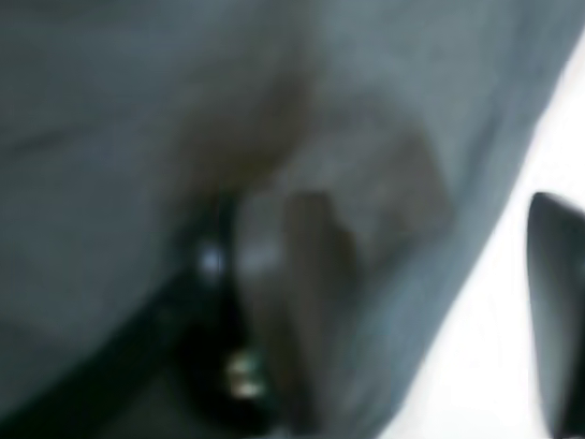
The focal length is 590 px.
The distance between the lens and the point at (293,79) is 12.5 centimeters.
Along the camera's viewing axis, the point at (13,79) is 12.0 centimeters out.
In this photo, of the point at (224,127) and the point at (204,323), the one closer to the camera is the point at (204,323).
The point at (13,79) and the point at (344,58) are 5.9 centimeters apart.
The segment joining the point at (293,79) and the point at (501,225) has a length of 5.7 centimeters.
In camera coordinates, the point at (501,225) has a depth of 13.3 centimeters.
